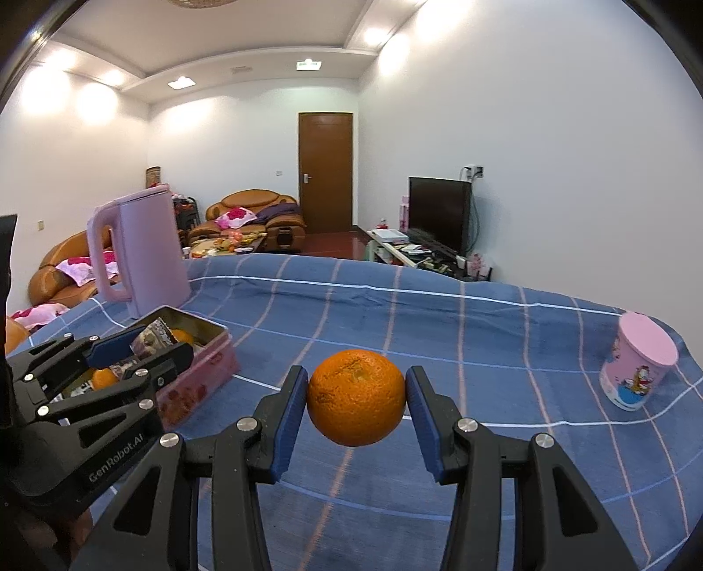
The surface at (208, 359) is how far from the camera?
approximately 0.23 m
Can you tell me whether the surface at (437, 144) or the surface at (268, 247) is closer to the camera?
the surface at (437, 144)
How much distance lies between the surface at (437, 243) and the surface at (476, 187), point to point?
approximately 0.45 m
